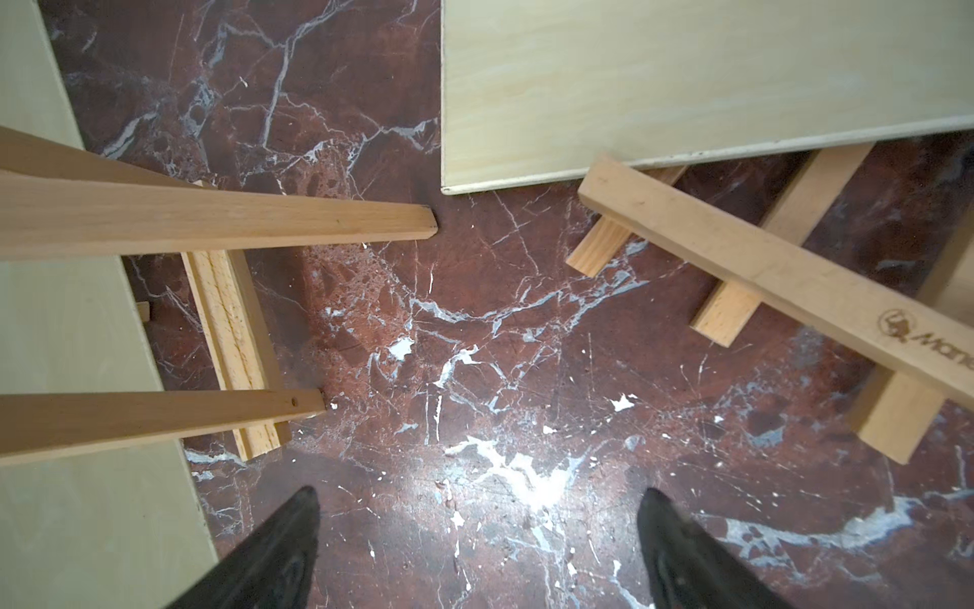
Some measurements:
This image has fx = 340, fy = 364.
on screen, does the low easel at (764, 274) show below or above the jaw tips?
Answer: The low easel at (764, 274) appears above the jaw tips in the picture.
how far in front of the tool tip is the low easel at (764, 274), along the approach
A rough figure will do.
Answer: 3 inches from the fingertips.
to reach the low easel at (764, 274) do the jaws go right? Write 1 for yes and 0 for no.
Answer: 1
